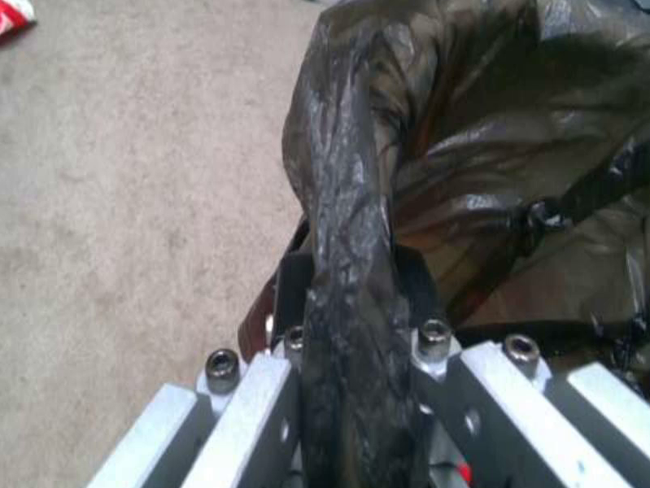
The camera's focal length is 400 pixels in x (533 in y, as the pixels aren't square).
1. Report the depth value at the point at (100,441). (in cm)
39.5 cm
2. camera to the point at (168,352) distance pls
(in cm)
45.9 cm
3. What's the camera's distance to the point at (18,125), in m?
0.554 m
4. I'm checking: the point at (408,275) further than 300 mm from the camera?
No
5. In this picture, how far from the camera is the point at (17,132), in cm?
54.8 cm
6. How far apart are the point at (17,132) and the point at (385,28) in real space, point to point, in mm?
629 mm
